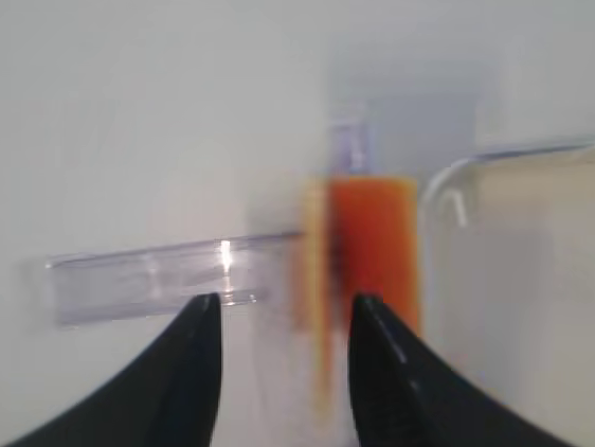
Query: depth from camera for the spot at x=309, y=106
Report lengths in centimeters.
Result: 26.1 cm
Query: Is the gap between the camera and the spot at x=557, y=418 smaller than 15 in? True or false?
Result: true
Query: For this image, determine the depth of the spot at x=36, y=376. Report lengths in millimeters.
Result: 283 mm
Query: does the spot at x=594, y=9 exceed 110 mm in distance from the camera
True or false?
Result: true
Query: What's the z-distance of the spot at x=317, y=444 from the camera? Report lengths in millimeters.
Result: 282 mm
